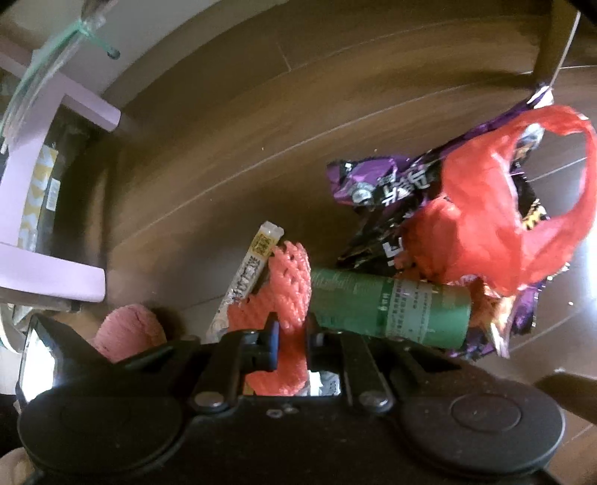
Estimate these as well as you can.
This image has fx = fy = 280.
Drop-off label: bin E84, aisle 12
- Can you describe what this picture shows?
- A black gripper is holding a piece of pink foam netting above a brown wooden floor, where a green cylinder, a purple and black wrapper and a red plastic bag are lying.
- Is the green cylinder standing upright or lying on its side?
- Lying on its side.
- How far does the camera sit from the green cylinder at pixel (392, 302) in centimeters?
- The camera is 19.5cm from the green cylinder at pixel (392, 302).
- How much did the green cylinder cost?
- Can't tell from the photo.
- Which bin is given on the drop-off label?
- Bin E84.
